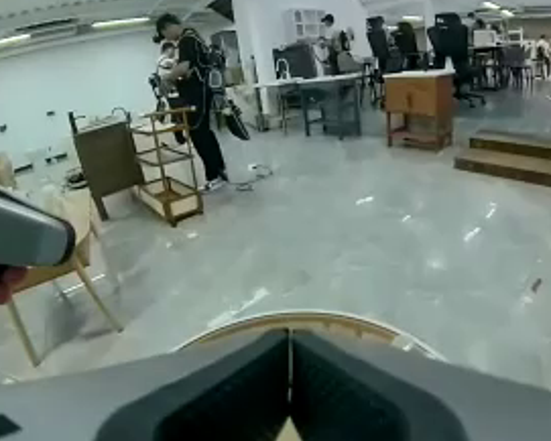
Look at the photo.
Of the surface at (55,127) and the surface at (33,226), the shallower in depth is the surface at (33,226).
In camera coordinates, the surface at (338,110) has a depth of 364 cm.
The Euclidean distance from the surface at (338,110) to the surface at (169,269) measures 291 cm.
The surface at (346,61) sits 394 cm from the camera.
Between the surface at (169,269) and the surface at (409,37), the more distant from the lens is the surface at (409,37).
